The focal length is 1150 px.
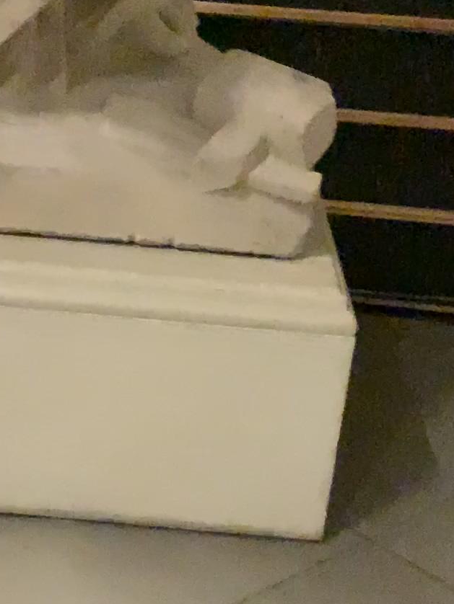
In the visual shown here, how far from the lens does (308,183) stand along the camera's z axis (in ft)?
6.89

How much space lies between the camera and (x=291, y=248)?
6.81ft

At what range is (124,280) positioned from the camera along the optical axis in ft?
6.48

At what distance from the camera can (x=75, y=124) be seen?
207cm

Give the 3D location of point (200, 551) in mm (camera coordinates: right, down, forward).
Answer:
(-48, 453, 2065)

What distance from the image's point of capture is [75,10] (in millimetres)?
2176

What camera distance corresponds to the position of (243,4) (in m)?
3.20

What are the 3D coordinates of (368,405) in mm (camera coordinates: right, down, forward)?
(331, 244, 2716)

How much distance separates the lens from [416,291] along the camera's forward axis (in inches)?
133

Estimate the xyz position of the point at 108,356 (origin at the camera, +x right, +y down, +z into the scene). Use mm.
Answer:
(-208, 95, 2004)

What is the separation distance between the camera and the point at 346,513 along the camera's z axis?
224 centimetres

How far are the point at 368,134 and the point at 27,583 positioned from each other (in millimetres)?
1801

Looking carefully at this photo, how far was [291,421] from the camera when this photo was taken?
6.75ft
